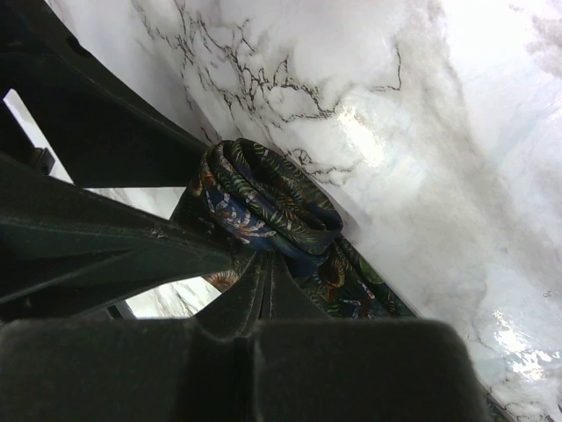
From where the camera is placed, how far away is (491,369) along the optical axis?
136mm

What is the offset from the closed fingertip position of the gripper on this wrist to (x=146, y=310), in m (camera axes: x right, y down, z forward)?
(-0.097, 0.054, 0.110)

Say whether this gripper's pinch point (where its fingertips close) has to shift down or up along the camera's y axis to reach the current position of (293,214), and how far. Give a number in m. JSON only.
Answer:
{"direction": "up", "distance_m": 0.019}

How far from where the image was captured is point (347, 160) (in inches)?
5.52

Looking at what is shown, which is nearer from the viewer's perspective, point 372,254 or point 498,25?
point 498,25

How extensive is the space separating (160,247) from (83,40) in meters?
0.16

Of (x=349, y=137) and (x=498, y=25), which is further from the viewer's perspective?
(x=349, y=137)

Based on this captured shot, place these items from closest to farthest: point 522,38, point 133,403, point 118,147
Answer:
point 133,403 < point 522,38 < point 118,147

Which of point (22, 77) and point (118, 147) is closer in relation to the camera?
point (22, 77)

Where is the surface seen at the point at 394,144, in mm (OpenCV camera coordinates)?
(42, -25, 129)

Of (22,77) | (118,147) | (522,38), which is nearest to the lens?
(522,38)

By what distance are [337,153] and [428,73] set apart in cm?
4.4

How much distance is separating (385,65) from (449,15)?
0.077 ft

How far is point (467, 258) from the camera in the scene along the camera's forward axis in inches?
5.02

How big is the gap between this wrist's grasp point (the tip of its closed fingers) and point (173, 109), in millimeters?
96

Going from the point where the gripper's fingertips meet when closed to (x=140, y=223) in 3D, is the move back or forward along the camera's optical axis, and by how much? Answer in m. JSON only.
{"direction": "back", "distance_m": 0.037}

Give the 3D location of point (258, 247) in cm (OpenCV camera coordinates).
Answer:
(-1.0, 1.4, 13.8)

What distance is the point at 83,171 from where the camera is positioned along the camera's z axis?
156 millimetres

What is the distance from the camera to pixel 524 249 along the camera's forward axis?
117 millimetres

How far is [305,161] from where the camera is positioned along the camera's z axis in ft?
0.49

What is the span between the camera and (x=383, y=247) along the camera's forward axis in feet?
0.47

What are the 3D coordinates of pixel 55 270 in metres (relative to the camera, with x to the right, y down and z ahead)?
(-0.074, 0.019, 0.111)

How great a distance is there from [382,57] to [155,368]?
123mm

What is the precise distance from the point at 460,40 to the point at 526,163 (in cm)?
4.4

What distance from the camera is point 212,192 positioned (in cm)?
13.2

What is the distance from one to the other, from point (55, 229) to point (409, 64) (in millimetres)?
124

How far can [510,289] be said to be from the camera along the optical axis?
4.84 inches
